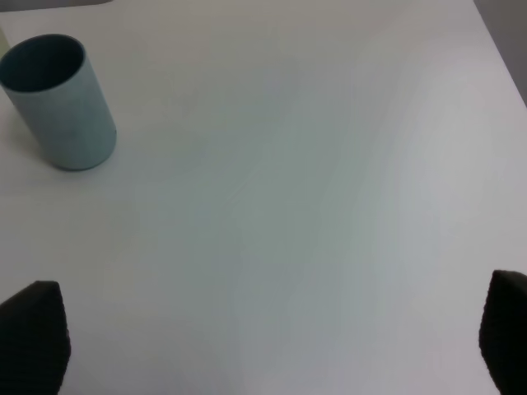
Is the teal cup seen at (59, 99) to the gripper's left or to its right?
left
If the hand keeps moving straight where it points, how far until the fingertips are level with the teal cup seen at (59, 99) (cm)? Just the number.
27.7
